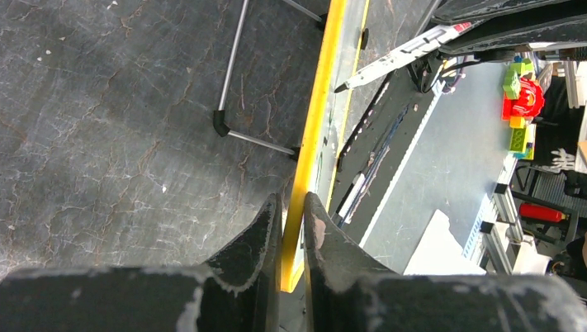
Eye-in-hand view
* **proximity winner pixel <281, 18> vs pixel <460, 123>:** pixel <281, 18>
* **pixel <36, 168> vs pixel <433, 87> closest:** pixel <36, 168>
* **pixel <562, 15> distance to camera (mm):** 159
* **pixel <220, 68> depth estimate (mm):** 333
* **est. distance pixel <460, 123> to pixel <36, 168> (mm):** 682
